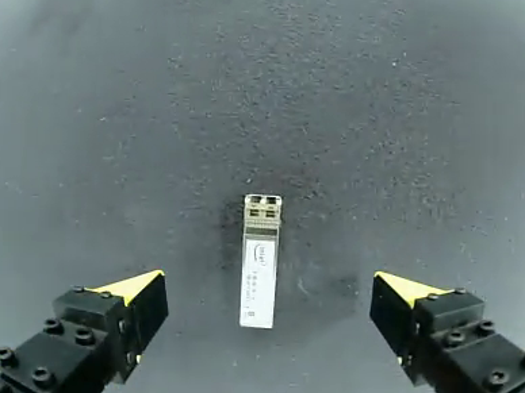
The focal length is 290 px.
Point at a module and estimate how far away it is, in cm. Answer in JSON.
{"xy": [259, 261], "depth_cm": 10.6}
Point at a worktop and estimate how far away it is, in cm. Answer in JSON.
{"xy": [363, 85], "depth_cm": 11.7}
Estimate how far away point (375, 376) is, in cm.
10.4
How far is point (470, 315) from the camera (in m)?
0.06
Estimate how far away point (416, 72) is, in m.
0.12
